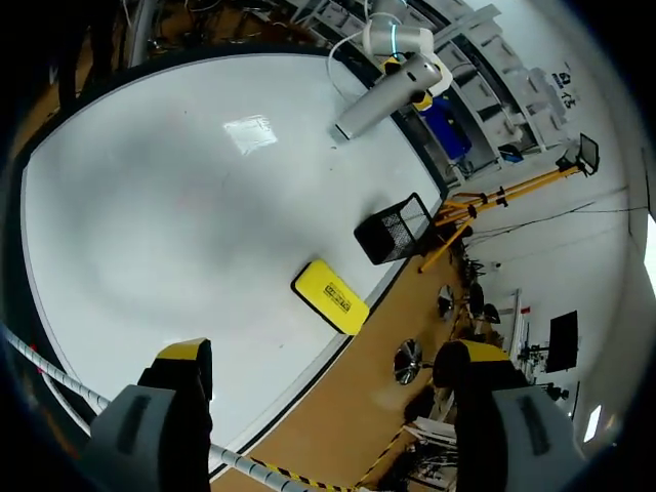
To grasp the yellow eraser located at (x=318, y=286), the gripper must open about 5.3cm.
The depth at the yellow eraser located at (x=318, y=286) is 26.3cm.
